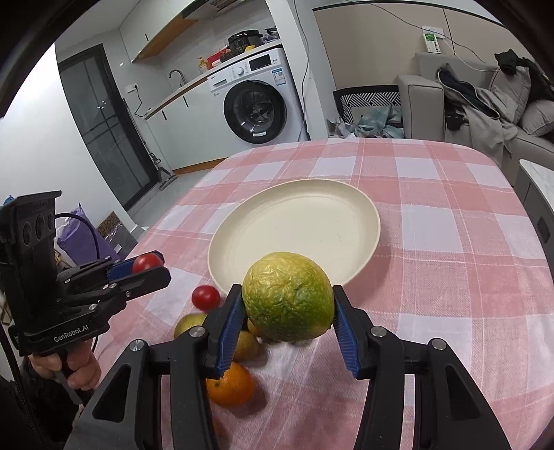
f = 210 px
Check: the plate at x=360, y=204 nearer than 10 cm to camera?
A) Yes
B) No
B
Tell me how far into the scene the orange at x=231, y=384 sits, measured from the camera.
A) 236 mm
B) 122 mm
B
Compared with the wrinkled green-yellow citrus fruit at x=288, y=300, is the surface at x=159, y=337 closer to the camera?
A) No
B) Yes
A
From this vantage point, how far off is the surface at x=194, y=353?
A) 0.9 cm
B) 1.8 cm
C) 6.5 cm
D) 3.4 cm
C
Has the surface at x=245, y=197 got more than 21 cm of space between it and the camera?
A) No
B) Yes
B
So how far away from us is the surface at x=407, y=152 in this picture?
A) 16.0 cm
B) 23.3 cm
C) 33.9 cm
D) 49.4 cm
C
